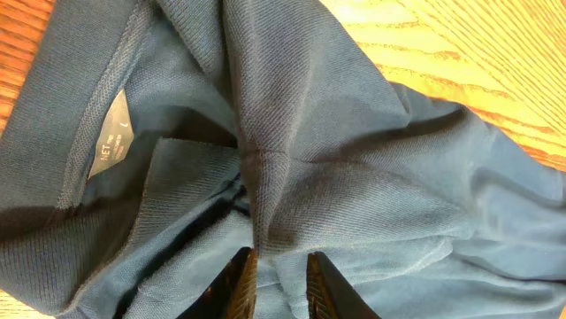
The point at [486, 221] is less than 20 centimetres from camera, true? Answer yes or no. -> No.
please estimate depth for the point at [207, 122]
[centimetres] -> Depth: 15.7 centimetres.
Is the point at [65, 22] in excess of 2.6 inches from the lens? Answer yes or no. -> Yes.
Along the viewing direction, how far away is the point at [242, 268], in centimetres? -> 7.7 centimetres, roughly.
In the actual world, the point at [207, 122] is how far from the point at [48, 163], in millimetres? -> Straight line: 76 millimetres.
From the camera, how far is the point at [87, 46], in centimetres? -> It's about 12.5 centimetres away.
